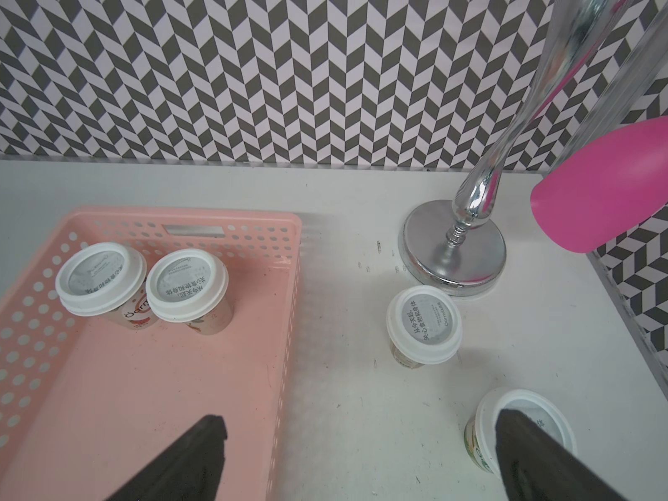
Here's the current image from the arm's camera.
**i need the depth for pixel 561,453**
About 0.07 m

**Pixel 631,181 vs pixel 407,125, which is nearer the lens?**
Pixel 631,181

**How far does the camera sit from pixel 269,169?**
About 0.50 m

